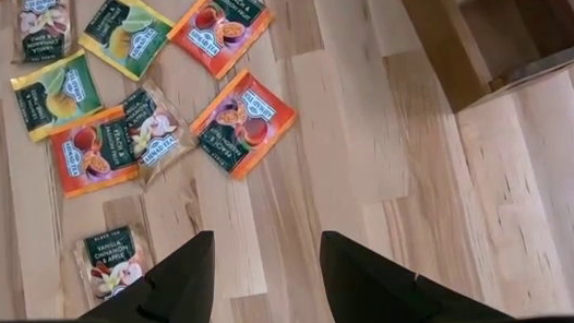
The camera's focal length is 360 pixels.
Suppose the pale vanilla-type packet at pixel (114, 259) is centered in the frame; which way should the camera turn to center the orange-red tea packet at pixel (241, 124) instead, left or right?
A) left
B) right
B)
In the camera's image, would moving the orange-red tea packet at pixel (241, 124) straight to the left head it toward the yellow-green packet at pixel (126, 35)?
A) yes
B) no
A)
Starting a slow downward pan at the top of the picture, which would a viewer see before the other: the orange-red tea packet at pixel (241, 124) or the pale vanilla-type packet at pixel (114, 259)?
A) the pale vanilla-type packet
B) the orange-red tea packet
B)
